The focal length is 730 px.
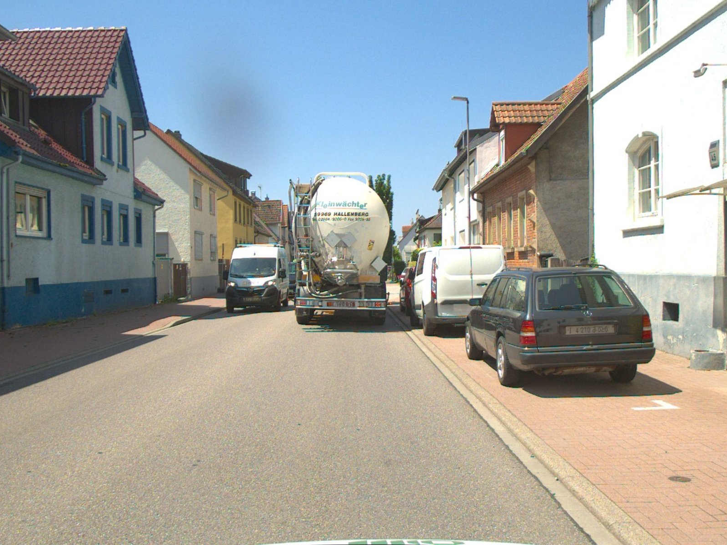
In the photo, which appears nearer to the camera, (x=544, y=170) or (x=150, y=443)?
(x=150, y=443)

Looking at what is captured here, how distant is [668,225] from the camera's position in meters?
12.2

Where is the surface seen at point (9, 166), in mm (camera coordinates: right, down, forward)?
(-8601, -2458, 17878)

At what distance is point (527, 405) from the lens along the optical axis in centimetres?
817

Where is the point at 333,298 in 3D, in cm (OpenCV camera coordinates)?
(-72, 59, 1796)

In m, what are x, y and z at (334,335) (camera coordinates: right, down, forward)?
(-0.67, 1.41, 17.09)

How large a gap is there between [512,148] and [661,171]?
44.5 ft

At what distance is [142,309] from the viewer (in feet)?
90.4

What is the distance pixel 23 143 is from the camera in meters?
18.8

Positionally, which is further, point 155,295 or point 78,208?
point 155,295

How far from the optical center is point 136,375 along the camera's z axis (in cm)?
1104

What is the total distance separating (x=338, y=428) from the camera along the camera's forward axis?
727 cm

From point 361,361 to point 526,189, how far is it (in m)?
12.0

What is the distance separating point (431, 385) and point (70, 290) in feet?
52.0

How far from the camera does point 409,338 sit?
54.5 ft

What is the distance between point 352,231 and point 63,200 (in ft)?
31.1

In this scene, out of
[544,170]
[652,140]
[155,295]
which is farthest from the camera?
[155,295]

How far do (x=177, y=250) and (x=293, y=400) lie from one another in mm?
32336

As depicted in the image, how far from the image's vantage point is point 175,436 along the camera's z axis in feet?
22.2

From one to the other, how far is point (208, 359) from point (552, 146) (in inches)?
502

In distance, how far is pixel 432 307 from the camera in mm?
16442

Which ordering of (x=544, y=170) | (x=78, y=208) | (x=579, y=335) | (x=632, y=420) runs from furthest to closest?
(x=78, y=208), (x=544, y=170), (x=579, y=335), (x=632, y=420)

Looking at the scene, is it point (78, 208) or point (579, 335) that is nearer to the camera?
point (579, 335)
